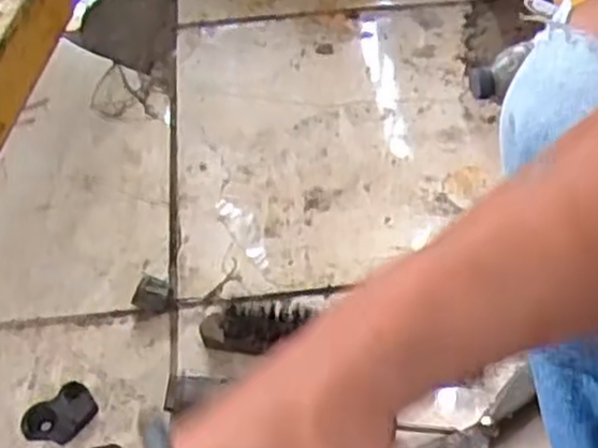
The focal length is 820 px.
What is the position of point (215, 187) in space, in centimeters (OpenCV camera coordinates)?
(-8.3, -3.7, 81.8)

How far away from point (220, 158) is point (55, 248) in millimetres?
185

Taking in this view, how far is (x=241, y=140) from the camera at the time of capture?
2.785 ft

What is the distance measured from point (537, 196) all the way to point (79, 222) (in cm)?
58.9

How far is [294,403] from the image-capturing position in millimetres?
267

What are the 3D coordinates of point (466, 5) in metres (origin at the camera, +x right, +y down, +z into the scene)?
(0.207, -0.270, 0.992)

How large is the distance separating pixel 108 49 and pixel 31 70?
0.22 meters

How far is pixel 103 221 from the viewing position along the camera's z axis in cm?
78.8

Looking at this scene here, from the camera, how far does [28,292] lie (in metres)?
0.73

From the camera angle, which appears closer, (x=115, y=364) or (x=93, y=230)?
(x=115, y=364)

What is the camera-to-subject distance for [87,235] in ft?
2.55

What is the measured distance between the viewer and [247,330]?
686 millimetres

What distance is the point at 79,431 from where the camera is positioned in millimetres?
660

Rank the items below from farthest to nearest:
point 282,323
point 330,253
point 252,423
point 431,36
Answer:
point 431,36, point 330,253, point 282,323, point 252,423

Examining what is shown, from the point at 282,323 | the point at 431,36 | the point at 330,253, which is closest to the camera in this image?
the point at 282,323

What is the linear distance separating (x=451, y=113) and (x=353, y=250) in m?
0.22

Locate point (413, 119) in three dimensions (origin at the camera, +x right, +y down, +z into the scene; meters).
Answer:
(0.125, -0.114, 0.877)

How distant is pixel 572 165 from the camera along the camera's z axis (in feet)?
0.91

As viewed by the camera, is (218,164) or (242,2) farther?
(242,2)

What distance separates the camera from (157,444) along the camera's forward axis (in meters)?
0.25

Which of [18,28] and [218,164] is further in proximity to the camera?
[218,164]

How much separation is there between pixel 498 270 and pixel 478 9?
0.78 meters

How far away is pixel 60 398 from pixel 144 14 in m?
0.50
